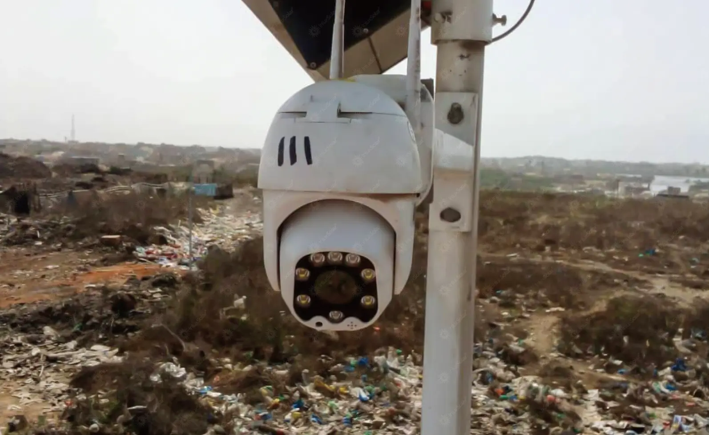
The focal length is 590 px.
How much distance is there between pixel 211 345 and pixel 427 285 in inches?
157

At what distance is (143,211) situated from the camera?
11148 millimetres

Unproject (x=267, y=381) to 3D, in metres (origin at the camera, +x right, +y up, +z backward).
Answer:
(-0.66, -1.24, -4.45)

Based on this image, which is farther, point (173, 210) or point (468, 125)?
point (173, 210)

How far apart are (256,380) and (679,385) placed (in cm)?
343

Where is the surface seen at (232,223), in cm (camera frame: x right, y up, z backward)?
(-272, -14, -1315)

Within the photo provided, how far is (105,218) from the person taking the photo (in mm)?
10453

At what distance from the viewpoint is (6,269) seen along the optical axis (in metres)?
8.00

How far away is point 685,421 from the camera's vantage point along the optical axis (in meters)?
4.15

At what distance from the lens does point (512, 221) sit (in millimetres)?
13531

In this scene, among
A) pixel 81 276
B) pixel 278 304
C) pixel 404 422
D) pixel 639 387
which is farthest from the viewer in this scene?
pixel 81 276

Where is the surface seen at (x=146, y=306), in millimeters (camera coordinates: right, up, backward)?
(-2216, -946, -6273)

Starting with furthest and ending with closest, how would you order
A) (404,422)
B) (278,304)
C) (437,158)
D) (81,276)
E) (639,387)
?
(81,276), (278,304), (639,387), (404,422), (437,158)

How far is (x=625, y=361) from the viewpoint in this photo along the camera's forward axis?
5.29m

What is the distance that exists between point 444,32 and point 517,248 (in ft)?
33.3

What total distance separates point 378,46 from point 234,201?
1548 centimetres

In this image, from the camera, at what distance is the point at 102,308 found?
19.5 feet

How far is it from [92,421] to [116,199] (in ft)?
32.0

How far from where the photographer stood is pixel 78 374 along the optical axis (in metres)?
4.38

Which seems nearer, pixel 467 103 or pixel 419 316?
pixel 467 103

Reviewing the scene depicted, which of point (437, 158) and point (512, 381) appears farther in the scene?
point (512, 381)

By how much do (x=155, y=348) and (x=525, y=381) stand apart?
3015 mm

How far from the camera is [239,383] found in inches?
173
